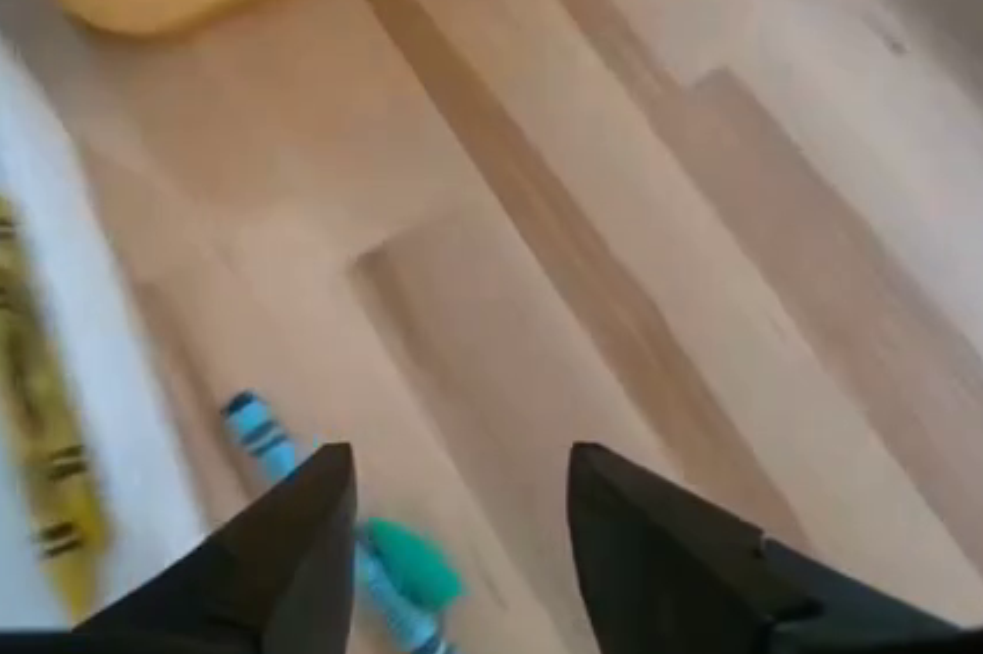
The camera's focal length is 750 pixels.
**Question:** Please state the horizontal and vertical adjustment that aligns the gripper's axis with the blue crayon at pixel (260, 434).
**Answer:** Left 44 millimetres; down 27 millimetres.

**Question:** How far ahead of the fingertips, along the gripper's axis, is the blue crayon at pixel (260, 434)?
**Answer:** 64 millimetres.

